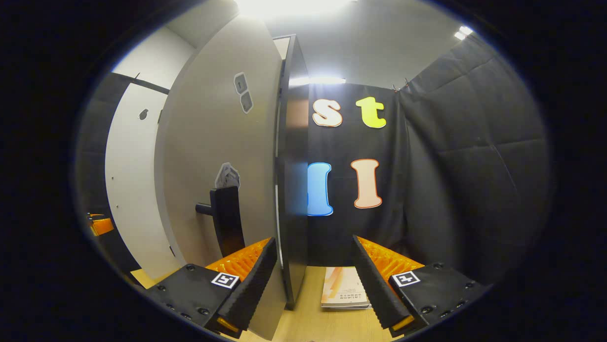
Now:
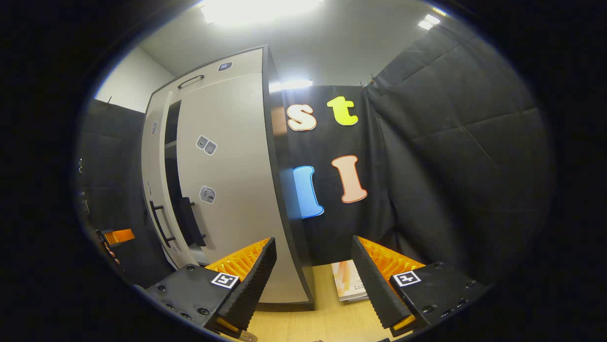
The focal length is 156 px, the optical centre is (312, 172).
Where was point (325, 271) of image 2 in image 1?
[318, 274]
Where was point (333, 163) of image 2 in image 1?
[353, 164]
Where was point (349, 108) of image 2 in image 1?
[378, 110]
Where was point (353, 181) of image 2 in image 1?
[370, 186]
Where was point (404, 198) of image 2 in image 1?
[418, 213]
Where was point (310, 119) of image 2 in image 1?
[336, 115]
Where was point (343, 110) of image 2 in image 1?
[371, 111]
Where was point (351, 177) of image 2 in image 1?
[369, 182]
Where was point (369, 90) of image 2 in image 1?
[402, 94]
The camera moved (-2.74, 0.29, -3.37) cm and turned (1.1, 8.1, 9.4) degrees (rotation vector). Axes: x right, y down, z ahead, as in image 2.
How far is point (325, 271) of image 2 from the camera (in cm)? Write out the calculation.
Match in image 1: (318, 274)
Lens distortion: too large to triangulate
Depth ≈ 69.4 cm
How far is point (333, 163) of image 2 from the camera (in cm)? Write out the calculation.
Match in image 1: (353, 164)
Lens distortion: small
With the camera's turn undone = (353, 164) rotated by (-1.1, -8.1, -9.4) degrees = (329, 163)
Parallax in x = 329 - 333 = -4 px, too small to triangulate
Depth ≈ 93.0 cm
